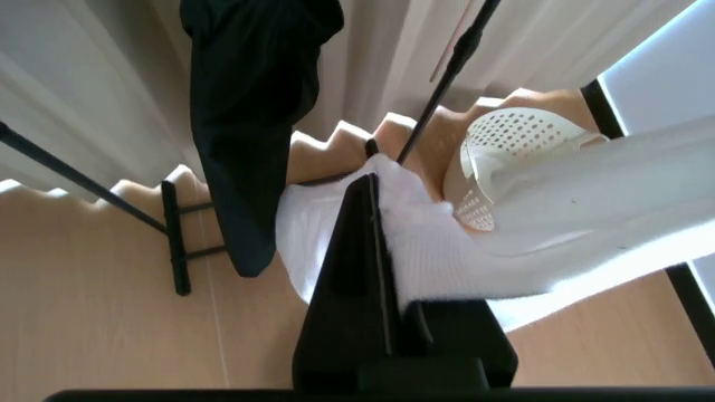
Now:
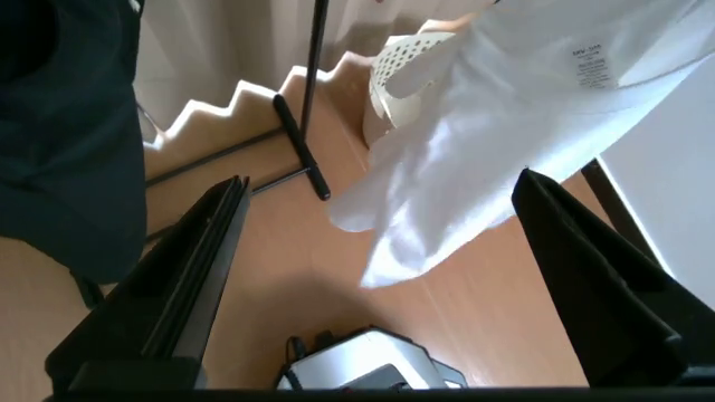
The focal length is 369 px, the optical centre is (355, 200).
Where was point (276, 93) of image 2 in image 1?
[370, 136]
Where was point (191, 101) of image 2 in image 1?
[296, 132]
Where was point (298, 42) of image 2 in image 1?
[400, 95]
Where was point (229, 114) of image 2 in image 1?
[325, 148]
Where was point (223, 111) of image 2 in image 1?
[322, 144]
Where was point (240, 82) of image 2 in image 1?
[341, 121]
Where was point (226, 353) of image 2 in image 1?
[284, 364]
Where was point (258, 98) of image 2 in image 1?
[353, 138]
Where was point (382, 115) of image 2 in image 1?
[469, 176]
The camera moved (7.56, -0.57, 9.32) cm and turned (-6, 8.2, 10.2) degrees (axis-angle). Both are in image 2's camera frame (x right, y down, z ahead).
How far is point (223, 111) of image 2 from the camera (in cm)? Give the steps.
Same point in image 1: (322, 144)
Lens distortion: small
With the camera's turn undone = (322, 144) rotated by (6, -8.2, -10.2) degrees = (253, 114)
Disparity in x = 253 − 223 = 30 px
Pixels from centre = 253 − 355 = -102 px
Depth = (focal length × move right − pixels from centre × move ahead) ÷ disparity = (369 × 7.56 − (-102) × 9.32) ÷ 30 = (2789.64 − (-950.64)) ÷ 30 = 3740.28 ÷ 30 = 124.7 cm
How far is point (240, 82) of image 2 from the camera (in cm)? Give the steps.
Same point in image 1: (341, 121)
Lens distortion: small
With the camera's turn undone = (341, 121) rotated by (6, -8.2, -10.2) degrees = (268, 87)
Disparity in x = 268 − 240 = 28 px
Pixels from centre = 268 − 355 = -87 px
Depth = (focal length × move right − pixels from centre × move ahead) ÷ disparity = (369 × 7.56 − (-87) × 9.32) ÷ 28 = (2789.64 − (-810.84)) ÷ 28 = 3600.48 ÷ 28 = 128.6 cm
